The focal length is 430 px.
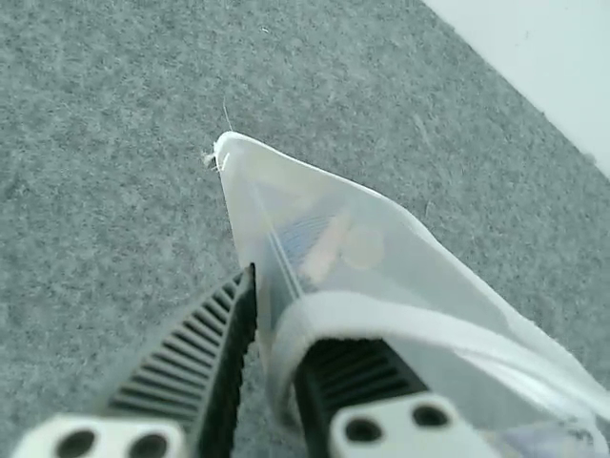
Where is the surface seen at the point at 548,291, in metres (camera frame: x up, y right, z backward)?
(-0.051, 0.210, -0.372)

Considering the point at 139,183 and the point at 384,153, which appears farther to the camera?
the point at 384,153

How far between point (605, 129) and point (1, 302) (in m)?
0.508

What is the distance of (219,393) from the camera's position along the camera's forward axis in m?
0.092

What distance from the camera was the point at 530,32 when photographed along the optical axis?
0.381 m

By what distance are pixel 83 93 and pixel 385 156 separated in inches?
8.45

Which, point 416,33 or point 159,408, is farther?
point 416,33

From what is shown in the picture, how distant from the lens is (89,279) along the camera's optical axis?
0.781ft

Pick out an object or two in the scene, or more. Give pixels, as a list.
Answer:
- pouch [382, 257]
- white zip band [429, 328]

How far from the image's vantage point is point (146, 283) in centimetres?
24.8

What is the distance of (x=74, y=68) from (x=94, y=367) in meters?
0.178

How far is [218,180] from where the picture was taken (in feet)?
0.919

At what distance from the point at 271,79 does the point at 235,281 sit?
0.728ft

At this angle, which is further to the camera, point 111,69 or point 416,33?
point 416,33

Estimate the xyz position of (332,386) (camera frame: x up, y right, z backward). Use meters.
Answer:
(-0.034, 0.006, -0.094)

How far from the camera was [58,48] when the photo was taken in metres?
0.263

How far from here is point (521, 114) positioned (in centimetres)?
41.0

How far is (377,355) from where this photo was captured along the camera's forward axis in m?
0.101
